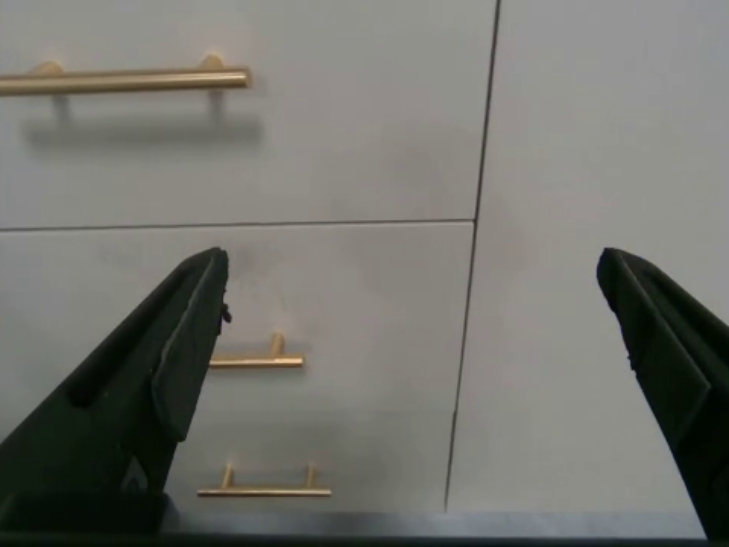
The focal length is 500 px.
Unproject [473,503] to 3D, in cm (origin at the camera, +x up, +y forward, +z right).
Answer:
(-30.8, 66.4, 14.6)

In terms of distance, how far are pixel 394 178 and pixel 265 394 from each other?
264 millimetres

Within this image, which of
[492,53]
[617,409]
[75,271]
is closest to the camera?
[492,53]

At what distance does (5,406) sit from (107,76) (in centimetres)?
40.6

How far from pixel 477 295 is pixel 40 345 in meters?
0.372

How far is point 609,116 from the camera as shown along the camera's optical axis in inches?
11.91

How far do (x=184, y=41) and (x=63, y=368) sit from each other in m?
0.329

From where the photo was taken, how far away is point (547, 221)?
1.166 feet

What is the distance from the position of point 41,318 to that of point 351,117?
0.306 metres

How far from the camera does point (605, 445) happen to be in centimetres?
56.2

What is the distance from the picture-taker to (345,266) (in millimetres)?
378

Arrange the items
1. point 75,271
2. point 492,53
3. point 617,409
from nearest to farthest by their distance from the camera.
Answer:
point 492,53
point 75,271
point 617,409

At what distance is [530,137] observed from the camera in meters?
0.312

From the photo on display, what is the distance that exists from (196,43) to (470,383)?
1.204 feet

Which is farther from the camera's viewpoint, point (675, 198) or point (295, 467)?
point (295, 467)

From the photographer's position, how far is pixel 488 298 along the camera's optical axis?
0.406 metres

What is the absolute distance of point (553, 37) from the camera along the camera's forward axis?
0.272m

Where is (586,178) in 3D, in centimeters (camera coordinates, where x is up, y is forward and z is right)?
(6.4, 33.2, 15.0)

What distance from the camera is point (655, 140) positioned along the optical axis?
31.3 cm

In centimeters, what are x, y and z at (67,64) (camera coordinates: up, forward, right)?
(11.5, 27.8, -16.3)

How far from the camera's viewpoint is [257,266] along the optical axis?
376 millimetres

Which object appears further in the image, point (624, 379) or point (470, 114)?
point (624, 379)

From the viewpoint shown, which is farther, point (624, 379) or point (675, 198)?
point (624, 379)
